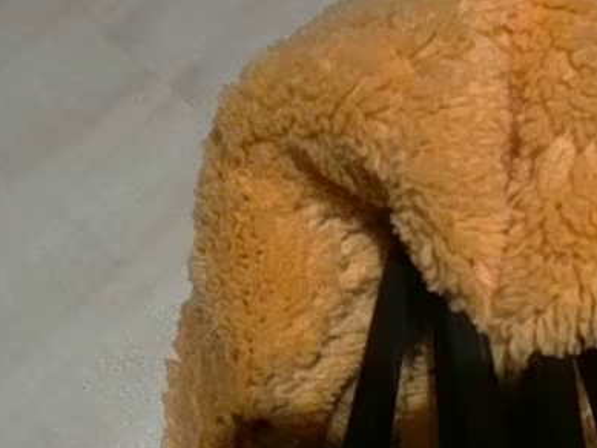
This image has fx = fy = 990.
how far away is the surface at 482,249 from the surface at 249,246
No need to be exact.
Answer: 35 millimetres
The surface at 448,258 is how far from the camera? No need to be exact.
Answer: 99 millimetres
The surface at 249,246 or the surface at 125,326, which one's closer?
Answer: the surface at 249,246
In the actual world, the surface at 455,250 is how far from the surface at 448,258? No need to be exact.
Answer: 1 millimetre
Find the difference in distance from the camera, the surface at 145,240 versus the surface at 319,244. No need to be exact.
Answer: 93 millimetres
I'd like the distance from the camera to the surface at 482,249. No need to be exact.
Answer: 98 millimetres
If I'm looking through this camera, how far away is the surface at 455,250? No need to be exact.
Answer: 99 millimetres
